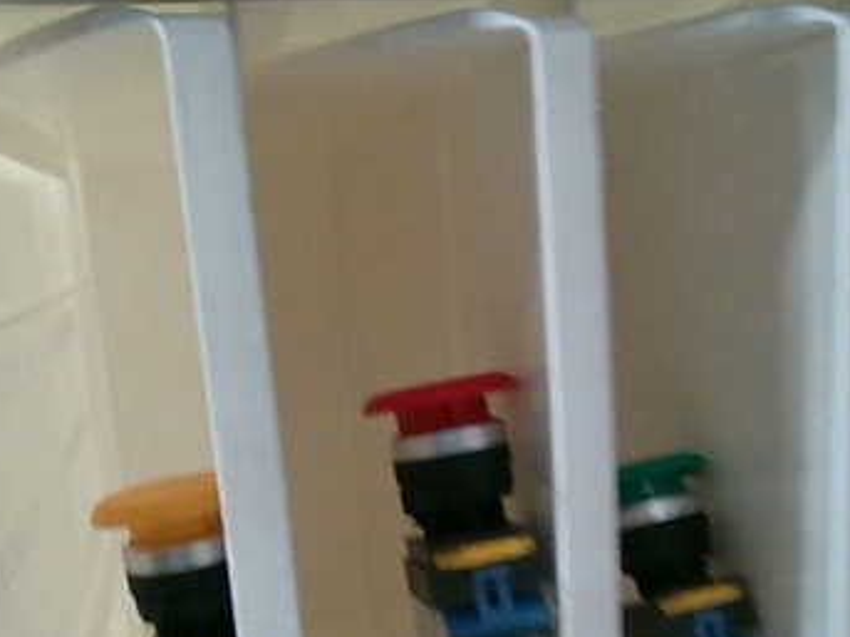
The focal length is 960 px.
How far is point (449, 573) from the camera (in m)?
0.22
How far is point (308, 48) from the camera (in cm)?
19.9
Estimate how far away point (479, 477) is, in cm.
22.8
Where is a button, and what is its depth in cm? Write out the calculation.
Position in the image: (167, 519)
Opposite edges: (151, 482), (163, 548)
Span in the image = sqrt((163 - 151)**2 + (548 - 482)**2) = 67 px
Physical span ~ 1.7 cm
Distance from the camera = focal length * physical span / span in the image = 960 * 1.7 / 67 = 24.4 cm
